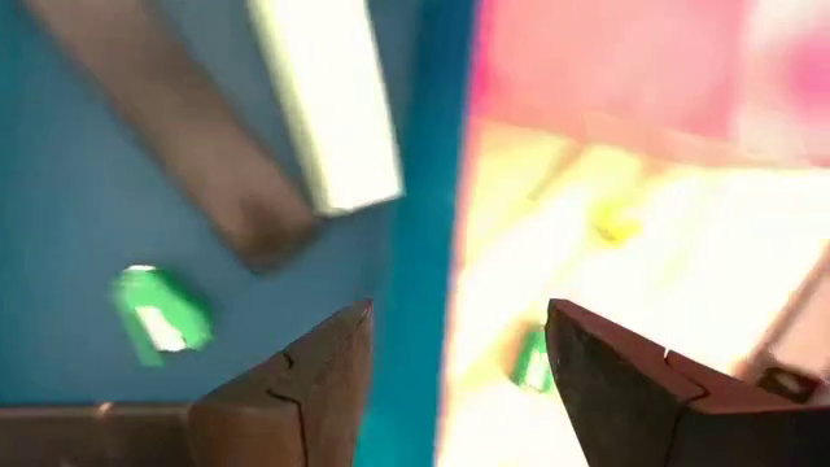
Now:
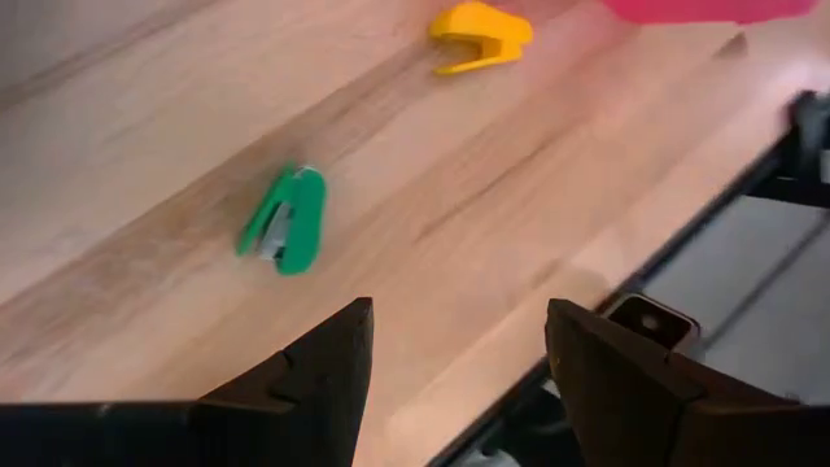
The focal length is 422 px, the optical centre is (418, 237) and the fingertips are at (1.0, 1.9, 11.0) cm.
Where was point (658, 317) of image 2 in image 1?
[794, 380]
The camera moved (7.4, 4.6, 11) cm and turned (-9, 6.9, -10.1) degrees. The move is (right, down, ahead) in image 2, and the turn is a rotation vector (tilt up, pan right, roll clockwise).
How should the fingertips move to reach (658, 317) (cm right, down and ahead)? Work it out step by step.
Same point in image 1: (794, 380)
Lens distortion: small, but the parallax is too slight for a reliable depth
Estimated depth: about 23.3 cm
Right of the camera = (x - centre x) * depth / focal length = (658 - 418) * 23.3 / 422 = 13.3 cm
Down from the camera = (y - centre y) * depth / focal length = (317 - 237) * 23.3 / 422 = 4.4 cm
Offset = (right, down, depth) - fingertips = (13.3, 4.4, 23.3) - (1.0, 1.9, 11.0) = (12.3, 2.5, 12.3) cm
Would the fingertips close on that exact spot? no
